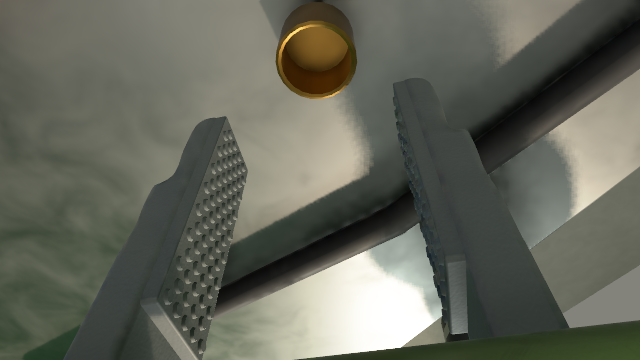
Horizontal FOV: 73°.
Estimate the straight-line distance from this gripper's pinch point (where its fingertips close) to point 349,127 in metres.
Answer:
0.155

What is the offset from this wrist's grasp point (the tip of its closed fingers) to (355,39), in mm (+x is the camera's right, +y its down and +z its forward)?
(23, -63, 117)

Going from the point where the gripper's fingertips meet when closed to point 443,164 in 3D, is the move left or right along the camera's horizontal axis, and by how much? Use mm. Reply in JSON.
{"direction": "right", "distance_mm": 27}

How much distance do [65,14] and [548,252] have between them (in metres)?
1.571

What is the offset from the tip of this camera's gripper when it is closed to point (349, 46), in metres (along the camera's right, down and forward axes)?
(0.017, -0.049, 0.083)

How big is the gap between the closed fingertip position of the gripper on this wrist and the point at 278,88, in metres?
0.144

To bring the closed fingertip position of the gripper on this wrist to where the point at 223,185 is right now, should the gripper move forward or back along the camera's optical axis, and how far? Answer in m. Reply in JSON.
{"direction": "back", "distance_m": 0.023}

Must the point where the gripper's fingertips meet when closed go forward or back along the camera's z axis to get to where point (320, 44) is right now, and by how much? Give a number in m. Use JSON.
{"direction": "forward", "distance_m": 0.116}

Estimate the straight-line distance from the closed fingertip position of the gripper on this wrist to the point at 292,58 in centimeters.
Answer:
13.3

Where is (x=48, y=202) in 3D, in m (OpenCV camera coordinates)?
(-0.213, 0.018, 0.340)

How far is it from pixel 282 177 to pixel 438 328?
5.307 ft

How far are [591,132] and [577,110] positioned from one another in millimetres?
49

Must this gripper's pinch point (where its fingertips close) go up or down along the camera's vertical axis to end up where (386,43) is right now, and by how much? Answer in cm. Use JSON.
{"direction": "up", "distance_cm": 6.1}

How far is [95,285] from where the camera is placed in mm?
400

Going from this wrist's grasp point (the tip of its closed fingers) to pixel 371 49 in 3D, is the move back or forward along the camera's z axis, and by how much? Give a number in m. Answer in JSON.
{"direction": "forward", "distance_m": 0.120}

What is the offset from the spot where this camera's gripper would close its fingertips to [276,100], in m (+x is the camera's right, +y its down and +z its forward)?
(-0.027, -0.031, 0.141)

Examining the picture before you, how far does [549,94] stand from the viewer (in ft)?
0.861

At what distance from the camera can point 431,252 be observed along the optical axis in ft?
0.282

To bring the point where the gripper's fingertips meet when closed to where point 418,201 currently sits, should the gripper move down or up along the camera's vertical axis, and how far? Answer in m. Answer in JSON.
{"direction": "down", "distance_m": 0.026}

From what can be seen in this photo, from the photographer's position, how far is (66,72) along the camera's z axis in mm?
276
